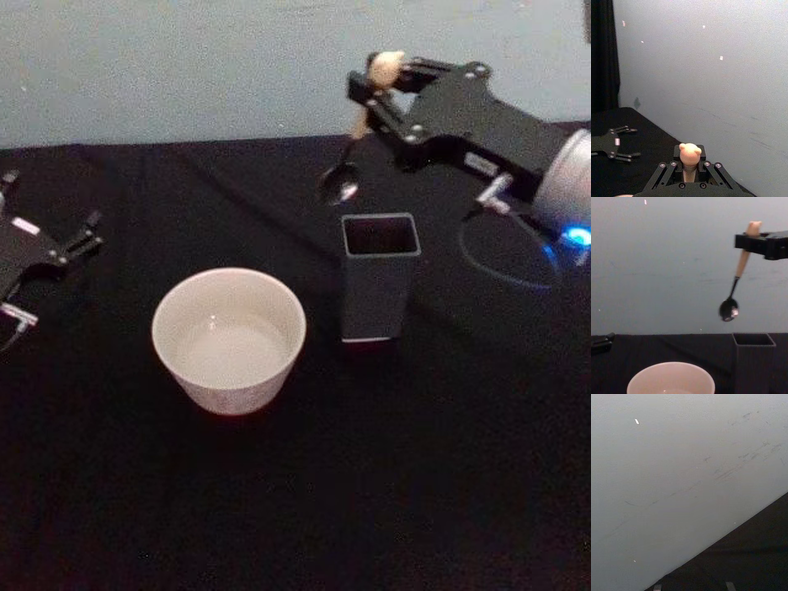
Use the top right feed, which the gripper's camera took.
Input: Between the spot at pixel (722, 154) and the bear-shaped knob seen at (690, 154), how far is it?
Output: Somewhere around 43.4 centimetres.
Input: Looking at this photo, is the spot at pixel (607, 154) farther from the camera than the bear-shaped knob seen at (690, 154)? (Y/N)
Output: Y.
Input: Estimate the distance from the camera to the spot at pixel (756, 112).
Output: I'd estimate 43.4 centimetres.
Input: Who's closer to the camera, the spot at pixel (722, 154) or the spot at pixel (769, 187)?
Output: The spot at pixel (769, 187) is closer to the camera.
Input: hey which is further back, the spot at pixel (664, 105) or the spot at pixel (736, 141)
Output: The spot at pixel (664, 105) is the more distant one.
